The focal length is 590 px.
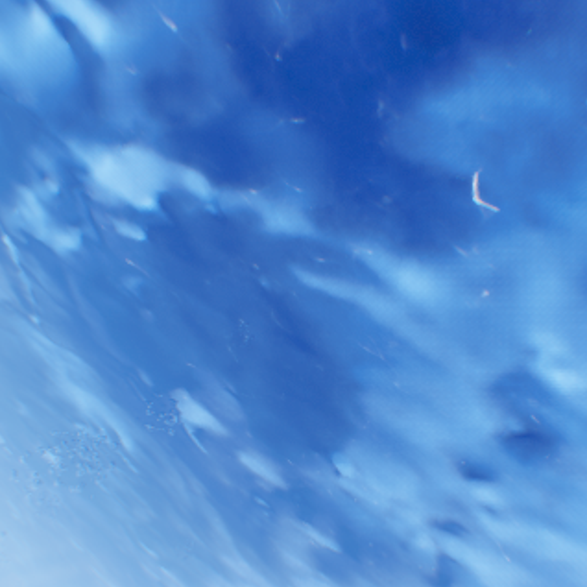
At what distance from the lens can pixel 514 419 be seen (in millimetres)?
8690

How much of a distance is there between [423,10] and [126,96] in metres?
5.37

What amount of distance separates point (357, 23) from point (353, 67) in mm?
468

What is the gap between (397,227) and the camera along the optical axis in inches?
331

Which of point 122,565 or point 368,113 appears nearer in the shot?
point 368,113

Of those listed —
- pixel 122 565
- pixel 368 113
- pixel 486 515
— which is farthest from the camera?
pixel 122 565

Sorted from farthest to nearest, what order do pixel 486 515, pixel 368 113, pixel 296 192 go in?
pixel 486 515, pixel 296 192, pixel 368 113

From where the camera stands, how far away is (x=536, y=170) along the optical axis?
6.95 m

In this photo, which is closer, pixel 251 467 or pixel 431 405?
pixel 431 405

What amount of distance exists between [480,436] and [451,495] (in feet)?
5.81

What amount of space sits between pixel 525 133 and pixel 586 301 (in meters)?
2.14

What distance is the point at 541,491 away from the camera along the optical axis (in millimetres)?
9002

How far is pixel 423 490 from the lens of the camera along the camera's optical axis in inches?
421

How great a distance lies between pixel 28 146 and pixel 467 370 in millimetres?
9802

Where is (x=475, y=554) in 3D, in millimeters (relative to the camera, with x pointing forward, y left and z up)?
(10705, -3563, -5110)

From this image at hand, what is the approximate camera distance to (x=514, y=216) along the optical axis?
289 inches

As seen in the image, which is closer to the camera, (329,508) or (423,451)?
(423,451)

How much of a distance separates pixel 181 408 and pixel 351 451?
202 inches

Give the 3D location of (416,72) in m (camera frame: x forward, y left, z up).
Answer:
(7.32, -1.43, 2.45)

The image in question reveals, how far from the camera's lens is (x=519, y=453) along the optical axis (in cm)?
891

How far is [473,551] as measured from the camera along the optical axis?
1068 centimetres

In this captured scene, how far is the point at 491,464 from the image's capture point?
30.7ft

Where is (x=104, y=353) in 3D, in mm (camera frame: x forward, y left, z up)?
(15626, 4934, -1676)
